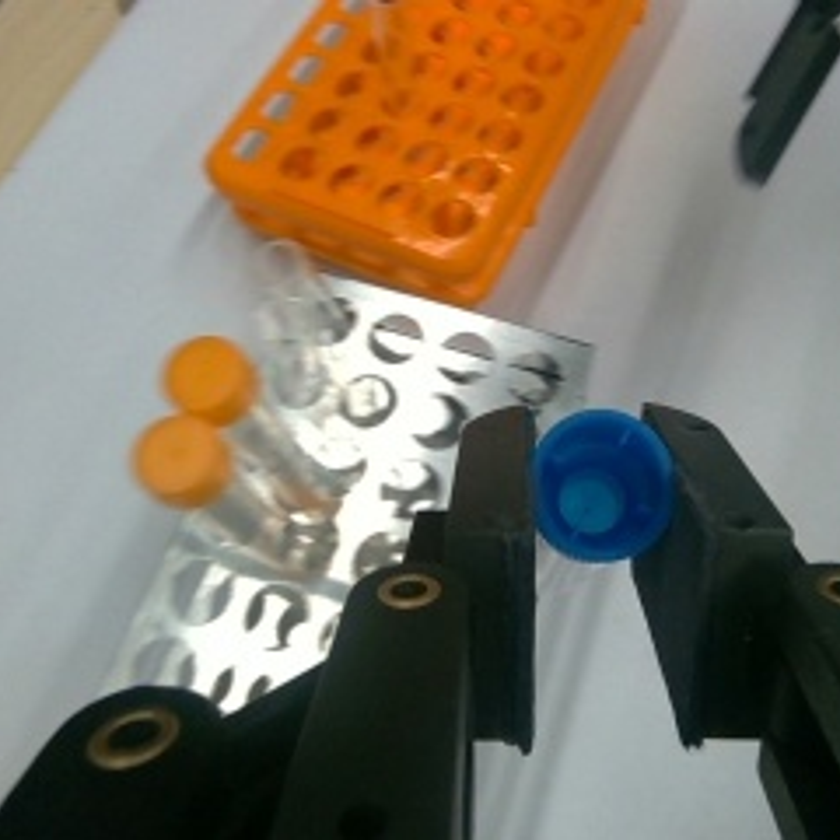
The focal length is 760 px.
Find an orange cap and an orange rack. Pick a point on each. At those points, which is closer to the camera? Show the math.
Orange cap: at (183, 453), depth ≈ 17.5 cm
Orange rack: at (386, 148), depth ≈ 31.6 cm
Comparison: 17.5 < 31.6
Closer: orange cap
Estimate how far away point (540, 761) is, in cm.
26.7
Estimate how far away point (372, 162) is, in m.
0.304
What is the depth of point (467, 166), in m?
0.307
